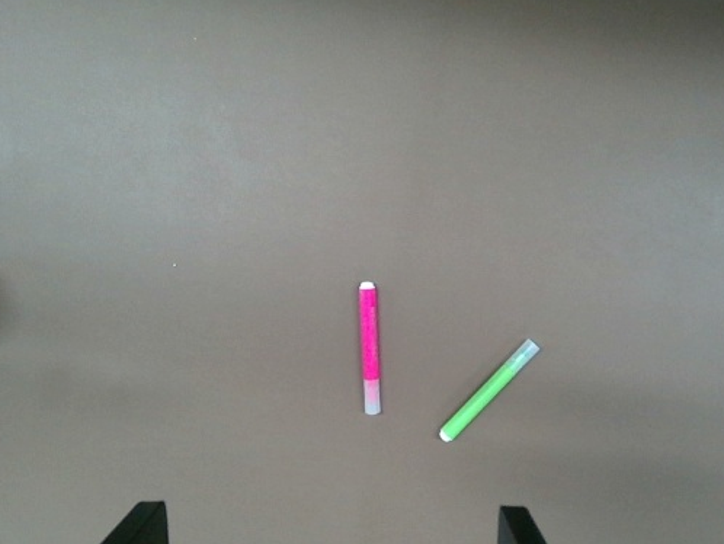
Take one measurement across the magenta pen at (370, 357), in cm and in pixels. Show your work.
Physical size ≈ 13.4 cm
Edges: (367, 282), (373, 414)
Size in the image = √((373 - 367)² + (414 - 282)²) = 132 px
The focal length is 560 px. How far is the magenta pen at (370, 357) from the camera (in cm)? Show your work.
Depth = focal length · physical size / size in the image = 560 · 13.4 / 132 = 56.8 cm
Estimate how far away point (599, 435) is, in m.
0.567
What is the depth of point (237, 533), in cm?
60.2
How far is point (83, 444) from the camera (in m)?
0.601
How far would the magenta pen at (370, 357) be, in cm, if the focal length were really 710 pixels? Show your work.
Depth = focal length · physical size / size in the image = 710 · 13.4 / 132 = 72.1 cm
